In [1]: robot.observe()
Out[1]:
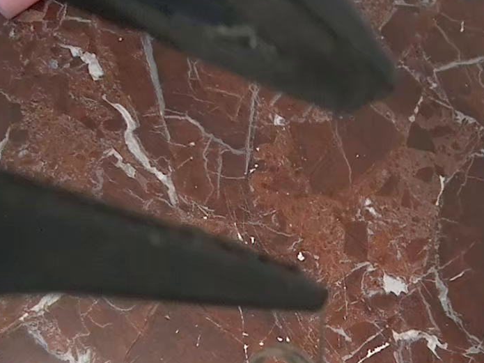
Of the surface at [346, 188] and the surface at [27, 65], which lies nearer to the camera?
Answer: The surface at [346, 188]
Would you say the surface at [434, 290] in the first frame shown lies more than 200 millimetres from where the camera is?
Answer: Yes
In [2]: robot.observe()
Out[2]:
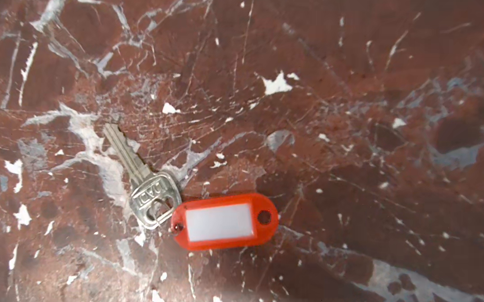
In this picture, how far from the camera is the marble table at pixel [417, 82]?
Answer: ~144 millimetres
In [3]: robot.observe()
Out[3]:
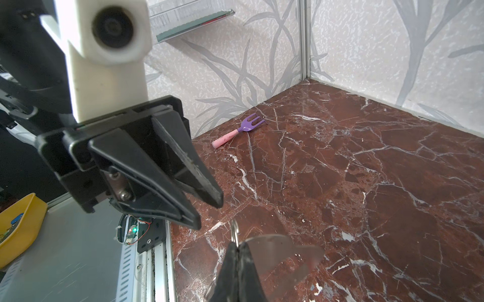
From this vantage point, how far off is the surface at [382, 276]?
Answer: ~267 millimetres
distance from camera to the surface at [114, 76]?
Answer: ~115 millimetres
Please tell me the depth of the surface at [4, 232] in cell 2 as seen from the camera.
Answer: ~141 millimetres
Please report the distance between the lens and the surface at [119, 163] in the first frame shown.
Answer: ~439 millimetres
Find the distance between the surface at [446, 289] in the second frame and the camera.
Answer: ~142 millimetres
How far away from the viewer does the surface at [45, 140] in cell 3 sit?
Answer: ~103 millimetres
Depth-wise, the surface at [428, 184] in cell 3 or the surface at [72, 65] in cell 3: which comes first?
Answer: The surface at [72, 65] in cell 3
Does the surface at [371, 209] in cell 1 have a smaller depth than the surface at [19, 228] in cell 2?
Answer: No
